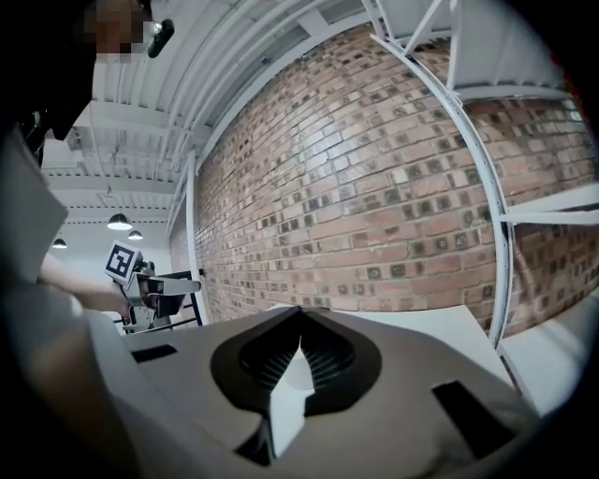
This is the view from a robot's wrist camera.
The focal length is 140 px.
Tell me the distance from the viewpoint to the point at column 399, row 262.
About 409 mm from the camera.

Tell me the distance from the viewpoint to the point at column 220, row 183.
About 1186 mm from the camera.

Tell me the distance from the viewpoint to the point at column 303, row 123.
About 610 mm from the camera.

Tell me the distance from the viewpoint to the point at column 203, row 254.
About 1558 mm from the camera.

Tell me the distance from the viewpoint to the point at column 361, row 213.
About 480 mm from the camera.

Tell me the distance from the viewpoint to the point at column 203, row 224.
About 1507 mm from the camera.

